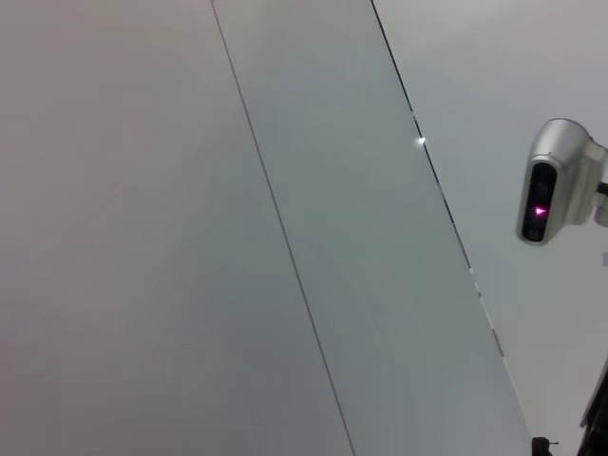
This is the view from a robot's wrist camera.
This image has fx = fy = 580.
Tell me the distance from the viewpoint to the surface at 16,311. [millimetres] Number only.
404
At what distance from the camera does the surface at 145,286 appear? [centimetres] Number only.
48.4
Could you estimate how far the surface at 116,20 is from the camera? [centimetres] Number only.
54.8
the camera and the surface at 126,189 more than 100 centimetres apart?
nope
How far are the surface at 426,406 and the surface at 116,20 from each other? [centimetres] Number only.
56.1
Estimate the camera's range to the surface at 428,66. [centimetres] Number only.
90.5
